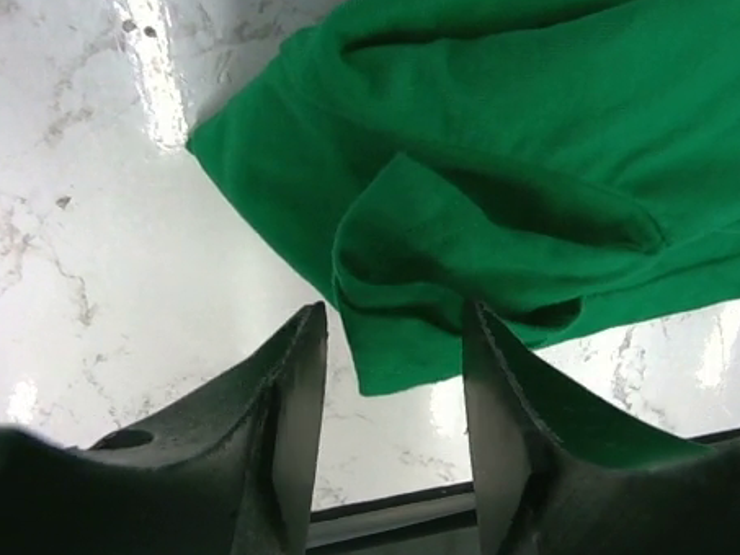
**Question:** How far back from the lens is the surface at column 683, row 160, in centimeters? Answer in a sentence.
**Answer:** The surface at column 683, row 160 sits 15.1 centimeters from the camera.

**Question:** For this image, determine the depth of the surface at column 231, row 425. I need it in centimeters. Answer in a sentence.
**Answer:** The surface at column 231, row 425 lies at roughly 8.1 centimeters from the camera.

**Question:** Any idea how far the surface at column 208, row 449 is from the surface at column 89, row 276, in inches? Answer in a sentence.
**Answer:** The vector from the surface at column 208, row 449 to the surface at column 89, row 276 has a length of 6.7 inches.

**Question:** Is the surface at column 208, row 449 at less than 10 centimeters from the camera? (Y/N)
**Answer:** Y

